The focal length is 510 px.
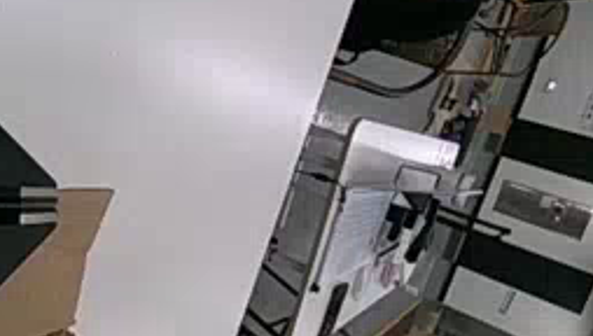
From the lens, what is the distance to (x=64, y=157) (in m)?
0.301

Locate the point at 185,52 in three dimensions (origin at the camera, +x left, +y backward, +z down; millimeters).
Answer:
(81, -368, -84)

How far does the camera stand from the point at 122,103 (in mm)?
331

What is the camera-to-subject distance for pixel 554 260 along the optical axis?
8.073 metres

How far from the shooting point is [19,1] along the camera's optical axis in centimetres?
25.3

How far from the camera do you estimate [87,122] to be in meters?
0.312

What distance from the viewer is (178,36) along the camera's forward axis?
1.172 ft

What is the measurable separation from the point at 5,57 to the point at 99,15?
6.2cm

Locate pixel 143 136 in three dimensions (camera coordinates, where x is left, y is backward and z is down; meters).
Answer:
(0.110, -0.358, -0.022)

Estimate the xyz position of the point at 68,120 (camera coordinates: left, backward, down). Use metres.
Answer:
(0.138, -0.298, -0.029)

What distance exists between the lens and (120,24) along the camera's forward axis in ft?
1.019

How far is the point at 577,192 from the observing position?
25.972 feet

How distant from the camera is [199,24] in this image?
372 mm
